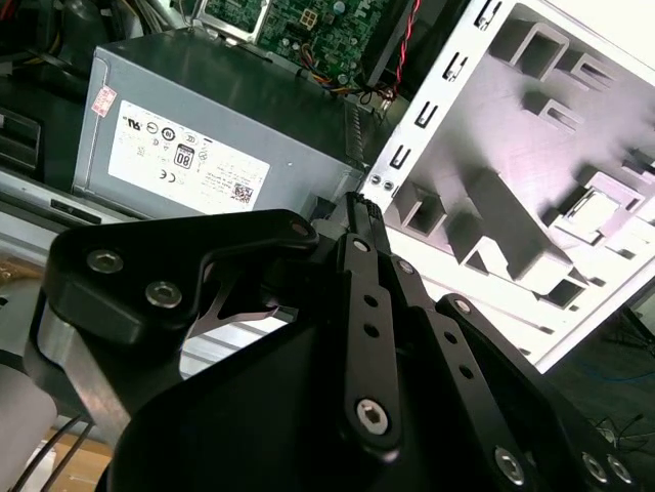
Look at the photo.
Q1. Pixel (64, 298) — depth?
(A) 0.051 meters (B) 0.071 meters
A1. B

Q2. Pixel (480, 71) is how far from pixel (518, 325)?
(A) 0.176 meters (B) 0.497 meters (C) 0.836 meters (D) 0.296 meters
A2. D

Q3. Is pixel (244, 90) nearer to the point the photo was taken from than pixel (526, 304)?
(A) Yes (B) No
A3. A

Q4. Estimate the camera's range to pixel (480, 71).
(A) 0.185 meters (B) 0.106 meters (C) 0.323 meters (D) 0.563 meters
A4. C

